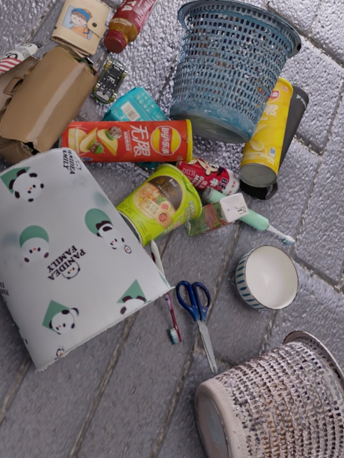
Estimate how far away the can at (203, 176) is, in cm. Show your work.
Opposite edges: (174, 164), (239, 187)
Actual size across the line of sight ≈ 12.4 cm
Size in the image = √((239 − 174)² + (187 − 164)²) = 69 px
Focal length ≈ 640 px
Distance from the camera = focal length × actual size / size in the image = 640 × 12.4 / 69 = 115.0 cm
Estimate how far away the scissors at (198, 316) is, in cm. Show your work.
Opposite edges: (176, 285), (217, 372)
Actual size across the line of sight ≈ 16.0 cm
Size in the image = √((217 − 176)² + (372 − 285)²) = 96 px
Distance from the camera = focal length × actual size / size in the image = 640 × 16.0 / 96 = 106.7 cm
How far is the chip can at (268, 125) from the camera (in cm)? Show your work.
Opposite edges: (280, 77), (258, 187)
Actual size across the line of sight ≈ 20.8 cm
Size in the image = √((280 − 258)² + (187 − 77)²) = 112 px
Distance from the camera = focal length × actual size / size in the image = 640 × 20.8 / 112 = 118.9 cm
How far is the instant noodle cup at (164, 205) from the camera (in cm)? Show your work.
Opposite edges: (130, 227), (191, 183)
Actual size across the line of sight ≈ 12.6 cm
Size in the image = √((191 − 130)² + (227 − 183)²) = 75 px
Distance from the camera = focal length × actual size / size in the image = 640 × 12.6 / 75 = 107.5 cm
